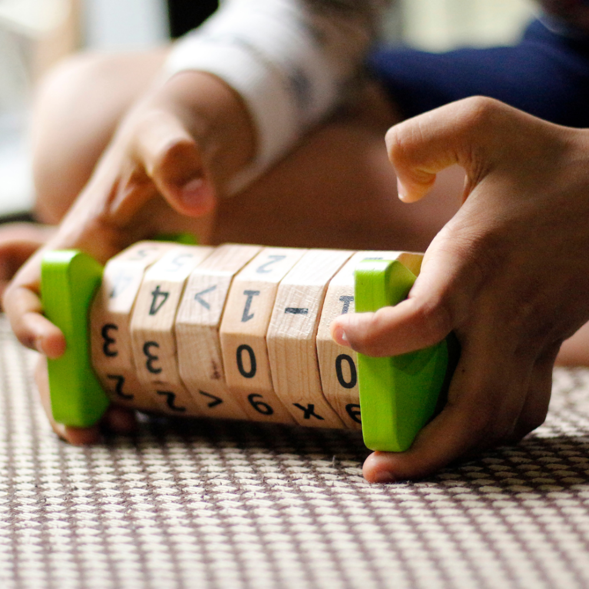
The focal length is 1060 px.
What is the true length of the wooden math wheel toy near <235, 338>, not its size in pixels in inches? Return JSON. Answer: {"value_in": 5.6}
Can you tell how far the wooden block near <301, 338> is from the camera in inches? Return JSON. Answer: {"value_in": 13.7}
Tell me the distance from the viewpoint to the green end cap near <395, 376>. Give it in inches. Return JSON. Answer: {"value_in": 13.0}
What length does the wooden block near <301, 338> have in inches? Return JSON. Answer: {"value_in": 2.3}
